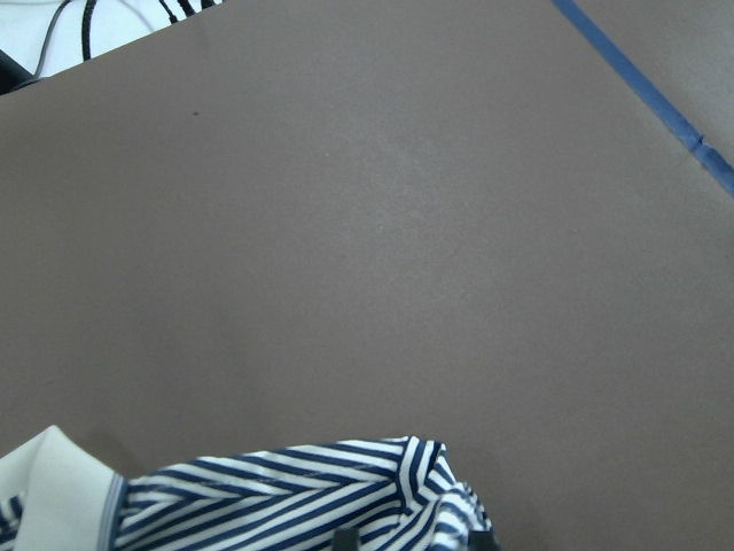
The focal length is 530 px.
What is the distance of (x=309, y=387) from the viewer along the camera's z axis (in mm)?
237

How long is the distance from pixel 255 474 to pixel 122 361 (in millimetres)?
109

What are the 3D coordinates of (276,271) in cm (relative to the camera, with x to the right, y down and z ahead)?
(-4.6, -0.1, 26.4)

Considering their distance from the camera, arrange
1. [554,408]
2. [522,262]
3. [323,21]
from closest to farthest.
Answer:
[554,408], [522,262], [323,21]

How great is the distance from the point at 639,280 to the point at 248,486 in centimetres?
18.4

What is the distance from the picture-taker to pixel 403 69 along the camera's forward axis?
305 millimetres

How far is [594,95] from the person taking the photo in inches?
10.98

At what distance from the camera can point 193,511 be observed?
0.603 feet

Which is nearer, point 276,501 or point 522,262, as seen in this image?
point 276,501

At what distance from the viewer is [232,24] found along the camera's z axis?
1.123 ft

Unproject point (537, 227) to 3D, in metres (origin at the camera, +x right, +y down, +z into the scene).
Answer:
(0.081, -0.022, 0.253)

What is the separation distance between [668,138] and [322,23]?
20.9 centimetres

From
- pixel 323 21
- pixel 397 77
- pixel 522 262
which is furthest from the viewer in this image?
pixel 323 21

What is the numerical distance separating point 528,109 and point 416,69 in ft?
0.224

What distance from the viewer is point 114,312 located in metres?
0.267

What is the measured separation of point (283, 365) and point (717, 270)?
0.646 ft

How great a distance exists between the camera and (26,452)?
0.203m

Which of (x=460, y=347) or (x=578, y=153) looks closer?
(x=460, y=347)

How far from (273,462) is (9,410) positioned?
15.4 cm

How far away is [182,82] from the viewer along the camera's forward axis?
12.89 inches

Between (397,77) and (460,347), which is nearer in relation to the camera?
(460,347)

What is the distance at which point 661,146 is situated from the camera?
261mm

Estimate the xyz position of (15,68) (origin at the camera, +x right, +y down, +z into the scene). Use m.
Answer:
(-0.275, -0.160, 0.411)
